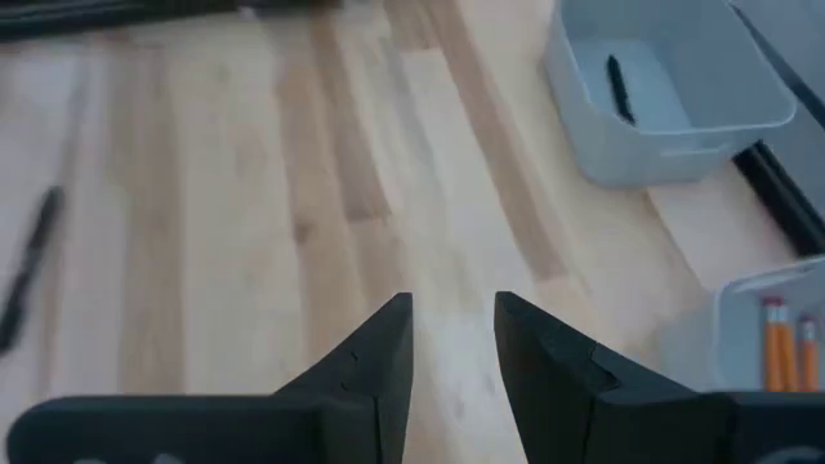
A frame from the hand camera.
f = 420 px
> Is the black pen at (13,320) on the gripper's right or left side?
Going by the photo, left.
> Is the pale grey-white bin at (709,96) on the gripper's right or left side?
Going by the photo, right.
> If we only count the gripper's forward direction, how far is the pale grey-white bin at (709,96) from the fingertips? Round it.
The pale grey-white bin at (709,96) is 31 centimeters ahead.
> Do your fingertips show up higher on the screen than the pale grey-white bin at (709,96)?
Nope.
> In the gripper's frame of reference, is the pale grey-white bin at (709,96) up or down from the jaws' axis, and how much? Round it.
The gripper's vertical error to the pale grey-white bin at (709,96), expressed in its own frame, is 4 centimeters up.
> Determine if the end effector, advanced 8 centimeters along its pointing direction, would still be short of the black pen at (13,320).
Yep
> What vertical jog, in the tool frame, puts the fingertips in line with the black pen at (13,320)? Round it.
For the arm to point straight at the black pen at (13,320), its up/down shift in the gripper's frame is 11 centimeters down.
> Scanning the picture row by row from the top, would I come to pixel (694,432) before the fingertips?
Nope.
